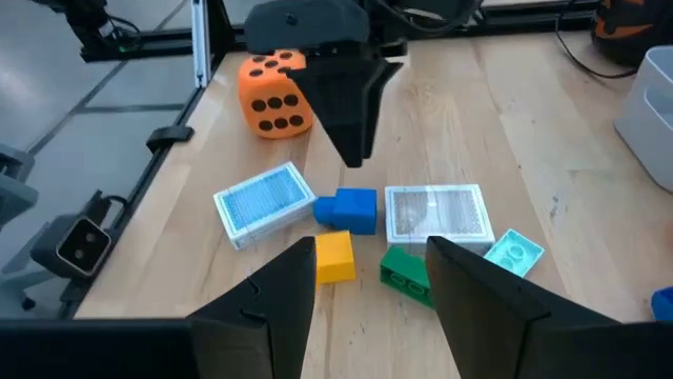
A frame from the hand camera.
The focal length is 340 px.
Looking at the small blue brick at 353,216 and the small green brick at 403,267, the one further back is the small blue brick.
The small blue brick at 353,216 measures 1.5 in across.
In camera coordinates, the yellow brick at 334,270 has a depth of 11.0 in.
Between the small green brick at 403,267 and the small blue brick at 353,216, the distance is 2.6 in.
